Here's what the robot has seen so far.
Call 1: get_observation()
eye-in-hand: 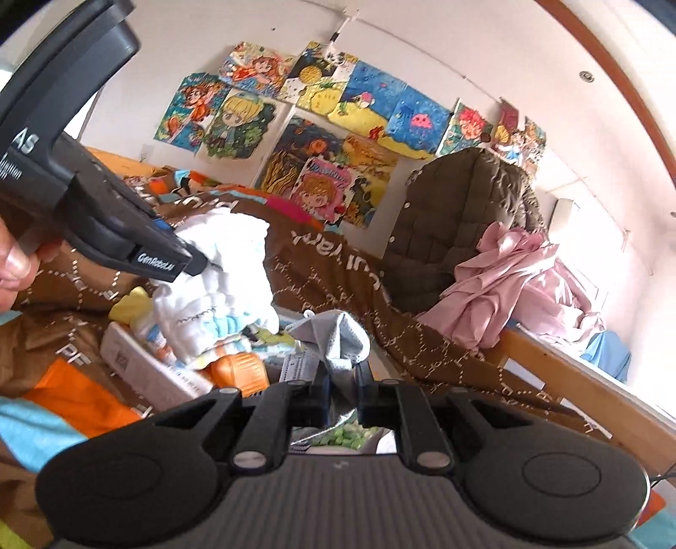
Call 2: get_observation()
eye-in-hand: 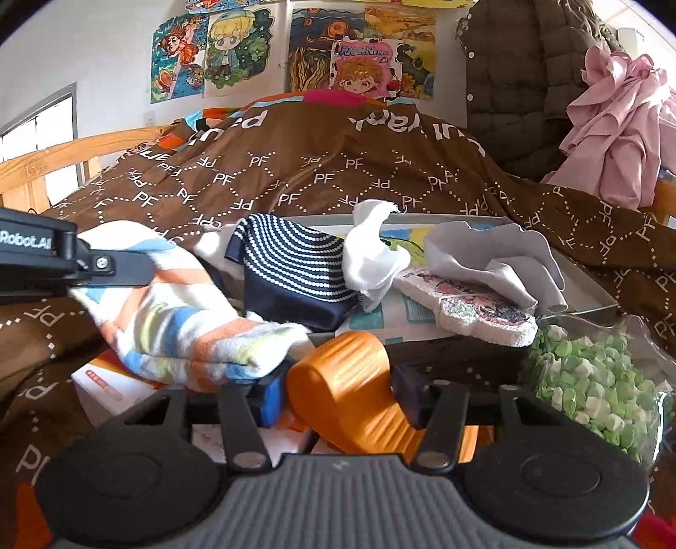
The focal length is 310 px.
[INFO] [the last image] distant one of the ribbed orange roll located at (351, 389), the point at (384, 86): the point at (384, 86)
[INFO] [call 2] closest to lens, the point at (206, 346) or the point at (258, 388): the point at (258, 388)
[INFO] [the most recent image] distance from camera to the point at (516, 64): 53.9 centimeters
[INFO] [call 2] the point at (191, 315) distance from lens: 13.4 centimeters
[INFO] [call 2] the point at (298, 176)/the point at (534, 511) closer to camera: the point at (534, 511)
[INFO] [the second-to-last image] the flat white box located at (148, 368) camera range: 26.3 centimeters
